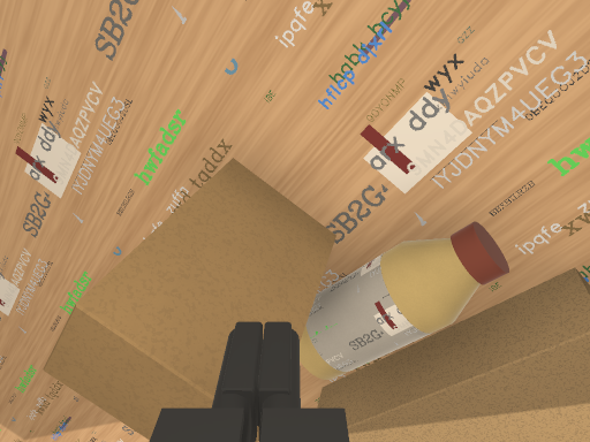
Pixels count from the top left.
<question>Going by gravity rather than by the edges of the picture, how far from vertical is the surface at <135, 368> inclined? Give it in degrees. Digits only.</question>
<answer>90</answer>
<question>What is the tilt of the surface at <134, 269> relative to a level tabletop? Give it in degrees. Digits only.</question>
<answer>90</answer>
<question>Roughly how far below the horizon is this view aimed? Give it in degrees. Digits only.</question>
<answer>57</answer>
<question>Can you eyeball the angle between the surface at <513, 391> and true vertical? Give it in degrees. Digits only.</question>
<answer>90</answer>
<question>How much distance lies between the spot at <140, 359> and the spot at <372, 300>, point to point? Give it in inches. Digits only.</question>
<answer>5</answer>
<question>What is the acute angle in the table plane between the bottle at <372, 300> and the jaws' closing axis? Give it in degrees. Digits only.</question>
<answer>45</answer>
